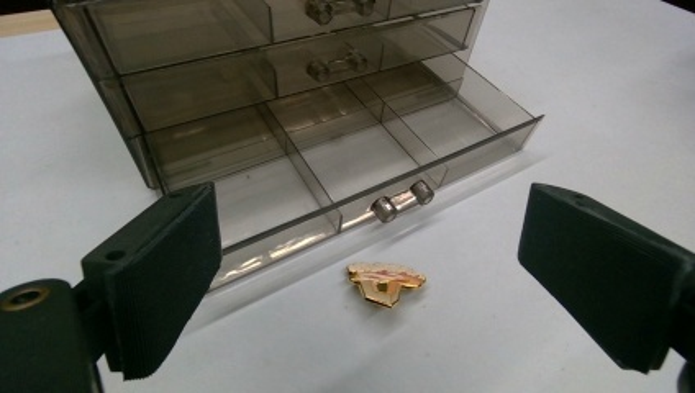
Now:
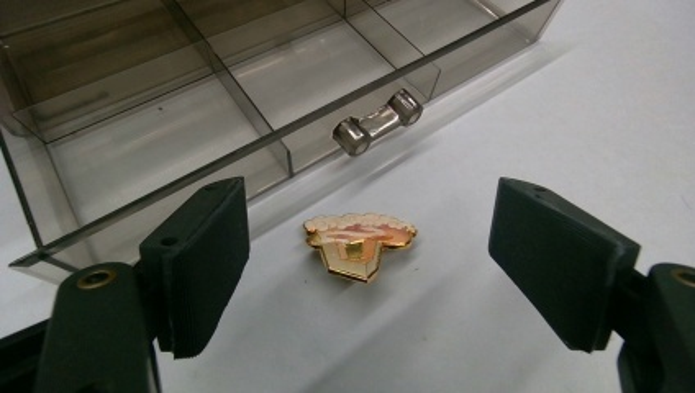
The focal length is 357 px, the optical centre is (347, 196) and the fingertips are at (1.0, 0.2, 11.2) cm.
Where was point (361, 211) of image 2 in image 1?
[387, 261]
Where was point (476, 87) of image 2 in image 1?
[473, 180]
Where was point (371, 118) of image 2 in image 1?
[397, 197]
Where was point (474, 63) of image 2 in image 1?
[473, 163]
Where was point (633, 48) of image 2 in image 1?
[594, 160]
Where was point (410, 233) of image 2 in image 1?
[421, 280]
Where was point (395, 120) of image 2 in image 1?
[413, 199]
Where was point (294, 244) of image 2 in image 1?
[338, 280]
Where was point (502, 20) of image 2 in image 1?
[499, 135]
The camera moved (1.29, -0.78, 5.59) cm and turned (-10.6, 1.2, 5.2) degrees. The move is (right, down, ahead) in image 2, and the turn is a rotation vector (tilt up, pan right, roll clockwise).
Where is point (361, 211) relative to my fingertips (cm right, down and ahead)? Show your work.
Match in image 1: (387, 261)
Lens distortion: small
Without the rotation = (387, 261) rotated by (10.6, -1.2, -5.2) degrees = (382, 191)
Parallax in x = 382 − 361 = 21 px
Pixels from centre = 382 − 347 = 35 px
Depth = (focal length × move right − pixels from centre × move ahead) ÷ parallax = (357 × 1.29 − 35 × 5.59) ÷ 21 = (460.53 − 195.65) ÷ 21 = 264.88 ÷ 21 = 12.6 cm
Right of the camera = (x − centre x) × depth ÷ focal length = (361 − 347) × 12.6 ÷ 357 = 0.5 cm
Down from the camera = (y − centre y) × depth ÷ focal length = (211 − 196) × 12.6 ÷ 357 = 0.5 cm
From the fingertips = (right, down, depth) − fingertips = (0.5, 0.5, 12.6) − (1.0, 0.2, 11.2) = (-0.5, 0.3, 1.4) cm
Between the fingers? maybe
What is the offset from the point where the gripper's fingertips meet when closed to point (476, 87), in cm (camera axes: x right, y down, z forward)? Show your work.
Match in image 1: (473, 180)
Lens distortion: small, but the point shifts too little to triangulate reliably
Estimated depth ≈ 16.4 cm
Right of the camera = (x − centre x) × depth ÷ focal length = (476 − 347) × 16.4 ÷ 357 = 5.9 cm
Down from the camera = (y − centre y) × depth ÷ focal length = (87 − 196) × 16.4 ÷ 357 = -5.0 cm
From the fingertips = (right, down, depth) − fingertips = (5.9, -5.0, 16.4) − (1.0, 0.2, 11.2) = (4.9, -5.2, 5.2) cm
Between the fingers? no
